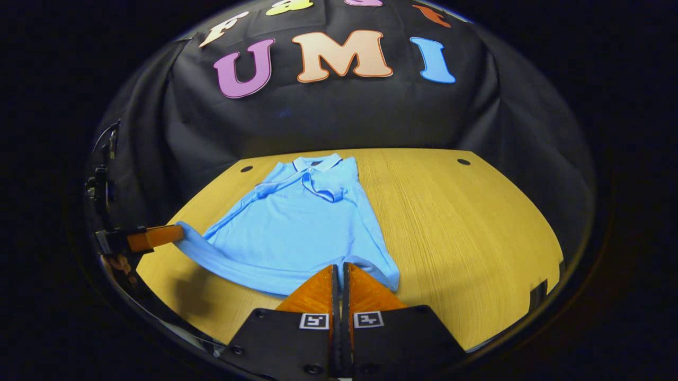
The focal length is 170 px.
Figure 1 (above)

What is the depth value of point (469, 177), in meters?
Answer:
0.409
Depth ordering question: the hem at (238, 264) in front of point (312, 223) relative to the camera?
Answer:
Yes.
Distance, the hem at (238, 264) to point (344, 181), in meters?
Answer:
0.312
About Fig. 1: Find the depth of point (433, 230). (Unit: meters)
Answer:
0.271
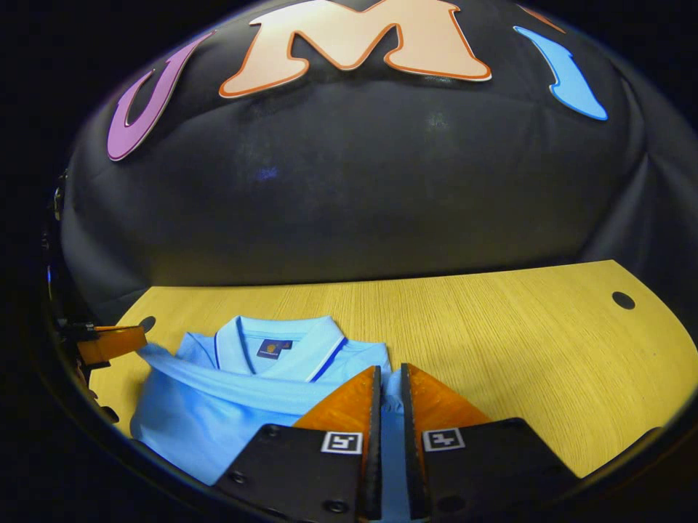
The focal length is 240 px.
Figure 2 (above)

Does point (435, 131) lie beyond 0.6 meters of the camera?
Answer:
No.
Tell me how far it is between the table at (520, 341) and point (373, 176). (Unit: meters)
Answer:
0.279
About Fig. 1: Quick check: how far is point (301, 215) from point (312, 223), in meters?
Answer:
0.038
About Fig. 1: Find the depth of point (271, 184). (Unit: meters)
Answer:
0.413
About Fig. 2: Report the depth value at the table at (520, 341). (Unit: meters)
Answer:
0.186
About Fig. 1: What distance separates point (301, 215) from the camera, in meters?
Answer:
0.341
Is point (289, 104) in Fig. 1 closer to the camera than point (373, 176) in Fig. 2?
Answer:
No.
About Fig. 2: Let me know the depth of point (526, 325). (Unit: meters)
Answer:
0.204
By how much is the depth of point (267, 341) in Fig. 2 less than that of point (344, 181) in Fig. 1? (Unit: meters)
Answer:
0.152
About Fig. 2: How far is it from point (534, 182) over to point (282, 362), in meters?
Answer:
0.435
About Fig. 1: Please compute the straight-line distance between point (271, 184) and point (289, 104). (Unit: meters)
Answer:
0.389
